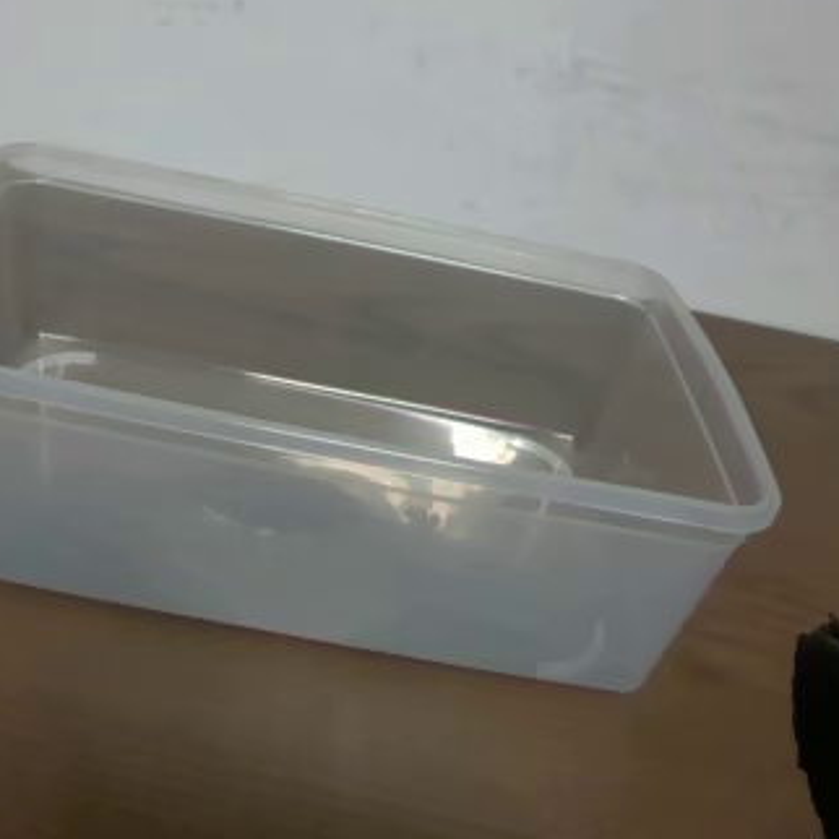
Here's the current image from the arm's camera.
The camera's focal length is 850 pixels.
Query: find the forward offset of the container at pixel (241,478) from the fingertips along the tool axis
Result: 14.7 cm.
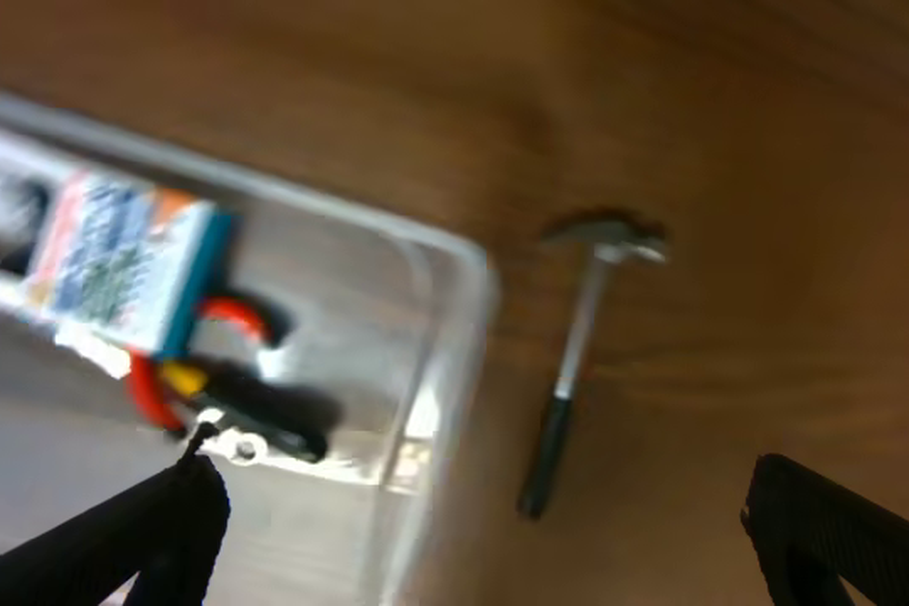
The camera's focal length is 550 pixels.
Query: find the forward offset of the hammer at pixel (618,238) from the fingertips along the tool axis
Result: 20.3 cm.
